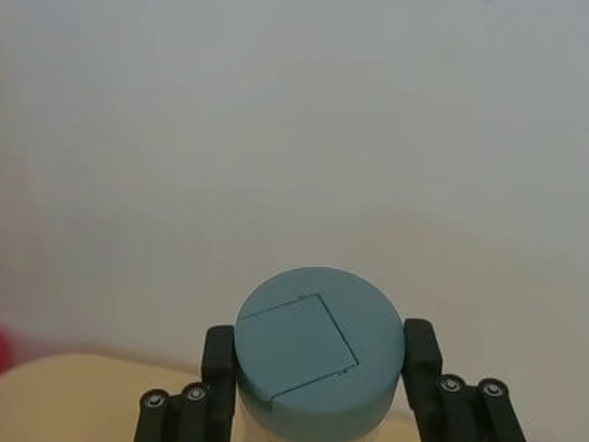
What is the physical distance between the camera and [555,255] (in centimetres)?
26.7

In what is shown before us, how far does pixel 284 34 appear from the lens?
235 millimetres

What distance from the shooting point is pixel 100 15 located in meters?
0.245

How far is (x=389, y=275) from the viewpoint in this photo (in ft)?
0.955

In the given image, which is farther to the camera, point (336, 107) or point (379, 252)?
point (379, 252)

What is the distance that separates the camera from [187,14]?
23.7 cm

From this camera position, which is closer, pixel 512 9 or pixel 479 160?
pixel 512 9

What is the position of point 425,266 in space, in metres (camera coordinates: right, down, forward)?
(0.063, 0.022, 0.284)

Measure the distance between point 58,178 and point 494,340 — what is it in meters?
0.239

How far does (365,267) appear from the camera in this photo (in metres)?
0.291

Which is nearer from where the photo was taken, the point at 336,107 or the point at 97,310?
the point at 336,107

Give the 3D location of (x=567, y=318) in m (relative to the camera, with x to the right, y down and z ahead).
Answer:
(0.134, 0.048, 0.284)

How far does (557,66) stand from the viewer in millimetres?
221

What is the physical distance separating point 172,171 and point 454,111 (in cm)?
13.3

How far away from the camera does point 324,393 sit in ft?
0.528

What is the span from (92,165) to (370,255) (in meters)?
0.144

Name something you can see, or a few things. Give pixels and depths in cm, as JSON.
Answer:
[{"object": "jar", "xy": [316, 358], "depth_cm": 16.7}]

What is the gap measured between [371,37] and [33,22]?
14.7cm
